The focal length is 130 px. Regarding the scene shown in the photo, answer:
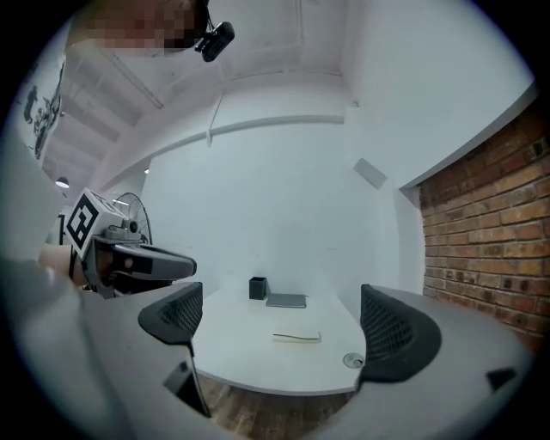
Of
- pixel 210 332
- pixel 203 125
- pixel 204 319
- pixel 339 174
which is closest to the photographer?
pixel 210 332

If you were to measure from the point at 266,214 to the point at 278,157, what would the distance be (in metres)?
0.48

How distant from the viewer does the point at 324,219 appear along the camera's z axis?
0.87 metres

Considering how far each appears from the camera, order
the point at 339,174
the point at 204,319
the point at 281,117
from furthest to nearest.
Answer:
1. the point at 281,117
2. the point at 339,174
3. the point at 204,319

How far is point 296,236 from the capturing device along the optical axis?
877 millimetres

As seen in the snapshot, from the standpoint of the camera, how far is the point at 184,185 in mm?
1130

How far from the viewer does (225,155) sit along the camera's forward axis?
110.1 cm

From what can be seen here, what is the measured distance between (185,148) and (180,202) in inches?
28.03

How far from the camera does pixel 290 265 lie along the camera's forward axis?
0.85 meters

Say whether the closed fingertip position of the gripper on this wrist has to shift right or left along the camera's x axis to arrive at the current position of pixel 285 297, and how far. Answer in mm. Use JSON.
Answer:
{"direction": "right", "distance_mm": 65}

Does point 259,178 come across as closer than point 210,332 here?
No

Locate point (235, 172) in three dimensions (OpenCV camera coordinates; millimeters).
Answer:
(-355, -413, 1047)

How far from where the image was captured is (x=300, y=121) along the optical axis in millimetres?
1044

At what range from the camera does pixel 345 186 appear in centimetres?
88.4

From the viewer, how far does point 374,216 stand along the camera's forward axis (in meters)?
0.81

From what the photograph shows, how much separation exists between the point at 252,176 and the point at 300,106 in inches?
34.08

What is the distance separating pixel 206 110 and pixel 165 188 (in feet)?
3.64

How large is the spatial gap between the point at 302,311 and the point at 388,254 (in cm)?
66.4

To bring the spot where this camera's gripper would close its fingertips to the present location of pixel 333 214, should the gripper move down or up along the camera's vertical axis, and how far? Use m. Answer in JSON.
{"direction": "up", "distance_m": 0.096}

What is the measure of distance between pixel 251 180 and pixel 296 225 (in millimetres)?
505

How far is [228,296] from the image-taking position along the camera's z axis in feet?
2.49

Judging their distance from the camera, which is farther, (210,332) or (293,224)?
(293,224)

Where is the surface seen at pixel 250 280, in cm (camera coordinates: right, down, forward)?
(-16.8, 38.7, 78.6)

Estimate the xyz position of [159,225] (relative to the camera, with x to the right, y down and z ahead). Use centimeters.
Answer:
(-124.9, 5.4, 111.1)

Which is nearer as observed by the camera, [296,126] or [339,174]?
[339,174]

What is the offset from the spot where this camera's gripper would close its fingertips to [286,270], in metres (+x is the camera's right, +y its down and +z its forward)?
(0.075, 0.285, 0.742)

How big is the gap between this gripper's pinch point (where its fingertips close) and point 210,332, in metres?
0.57
